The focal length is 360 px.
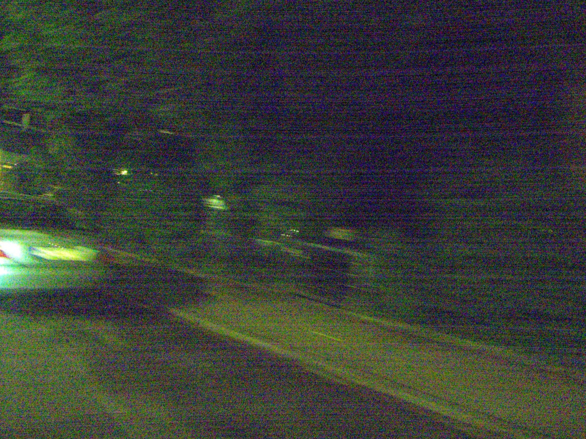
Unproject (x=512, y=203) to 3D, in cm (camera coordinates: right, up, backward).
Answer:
(305, 21, -488)

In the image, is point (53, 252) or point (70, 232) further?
point (70, 232)

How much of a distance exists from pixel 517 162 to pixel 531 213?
0.79 metres

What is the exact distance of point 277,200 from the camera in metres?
7.56

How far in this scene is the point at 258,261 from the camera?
885cm

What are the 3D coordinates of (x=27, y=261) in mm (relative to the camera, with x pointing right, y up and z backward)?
(-3260, -497, -4632)

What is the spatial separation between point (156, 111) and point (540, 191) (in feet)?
18.8

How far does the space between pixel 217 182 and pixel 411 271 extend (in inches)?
208

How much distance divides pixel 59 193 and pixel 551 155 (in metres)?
14.8

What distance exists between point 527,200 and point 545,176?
37 centimetres

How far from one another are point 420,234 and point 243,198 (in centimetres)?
701

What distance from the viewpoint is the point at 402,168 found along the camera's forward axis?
12.5 meters

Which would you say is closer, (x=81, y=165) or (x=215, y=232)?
(x=215, y=232)

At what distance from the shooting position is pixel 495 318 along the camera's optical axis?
682 cm

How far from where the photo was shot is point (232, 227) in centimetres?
866

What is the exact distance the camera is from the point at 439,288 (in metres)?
5.86

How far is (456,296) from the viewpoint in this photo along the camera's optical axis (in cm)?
534

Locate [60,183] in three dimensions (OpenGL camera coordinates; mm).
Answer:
(-8798, 1297, -14274)

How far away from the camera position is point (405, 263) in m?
5.83

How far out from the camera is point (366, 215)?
13.2 metres

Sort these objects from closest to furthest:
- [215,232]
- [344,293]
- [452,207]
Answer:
[452,207] < [344,293] < [215,232]

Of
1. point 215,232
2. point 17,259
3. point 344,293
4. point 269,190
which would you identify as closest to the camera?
point 17,259
